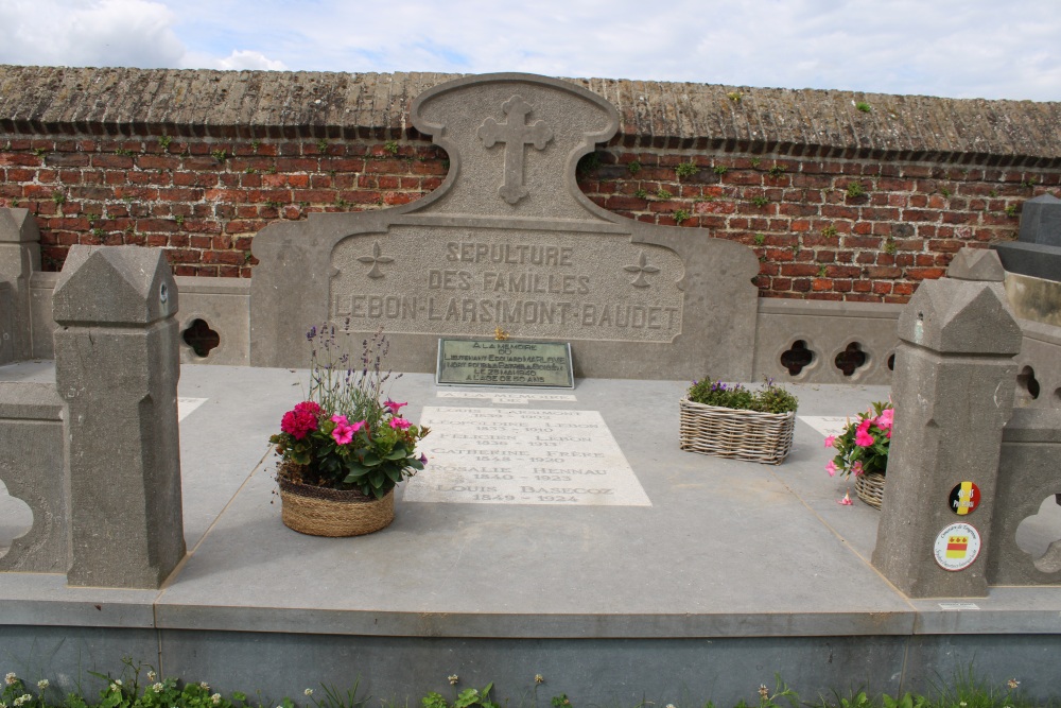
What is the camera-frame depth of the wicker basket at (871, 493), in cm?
463.3
